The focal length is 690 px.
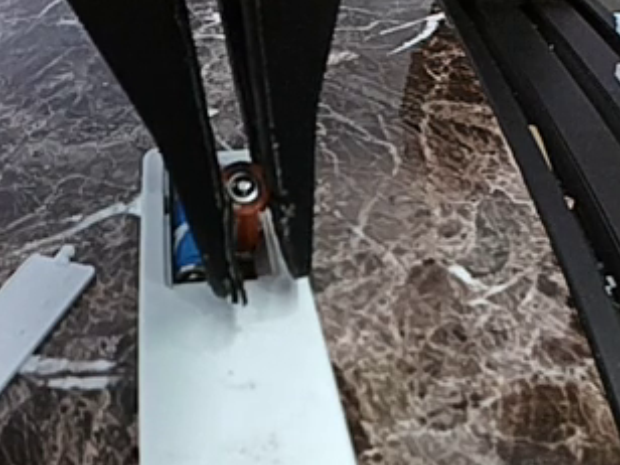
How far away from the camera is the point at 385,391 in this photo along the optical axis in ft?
0.47

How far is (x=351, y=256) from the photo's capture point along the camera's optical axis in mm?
178

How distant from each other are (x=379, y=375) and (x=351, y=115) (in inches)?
4.61

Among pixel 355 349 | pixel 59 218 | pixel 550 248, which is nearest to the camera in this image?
pixel 355 349

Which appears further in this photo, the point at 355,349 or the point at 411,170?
the point at 411,170

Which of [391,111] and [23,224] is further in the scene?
[391,111]

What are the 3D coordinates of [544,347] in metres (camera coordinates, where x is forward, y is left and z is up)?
(0.150, -0.054, -0.025)

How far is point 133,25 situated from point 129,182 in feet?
0.40

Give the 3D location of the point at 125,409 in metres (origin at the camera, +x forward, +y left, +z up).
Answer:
(0.142, 0.040, -0.038)

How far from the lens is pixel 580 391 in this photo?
0.454 ft

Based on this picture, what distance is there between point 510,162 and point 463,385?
92 mm

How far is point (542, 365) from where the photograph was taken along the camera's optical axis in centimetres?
14.5

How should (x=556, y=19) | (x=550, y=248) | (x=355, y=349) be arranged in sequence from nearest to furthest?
(x=355, y=349)
(x=550, y=248)
(x=556, y=19)

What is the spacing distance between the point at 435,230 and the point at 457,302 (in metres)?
0.03

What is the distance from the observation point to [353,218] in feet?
0.63

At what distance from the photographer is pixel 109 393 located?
146mm

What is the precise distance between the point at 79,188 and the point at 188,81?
124 millimetres

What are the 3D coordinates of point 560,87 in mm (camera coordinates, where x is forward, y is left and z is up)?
(251, -96, 57)

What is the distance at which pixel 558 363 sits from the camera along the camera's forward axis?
0.477 ft

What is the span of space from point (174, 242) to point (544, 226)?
0.330 feet

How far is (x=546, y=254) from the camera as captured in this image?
175 mm

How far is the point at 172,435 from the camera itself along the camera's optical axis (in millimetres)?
110

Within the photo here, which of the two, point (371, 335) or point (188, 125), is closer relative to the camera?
point (188, 125)
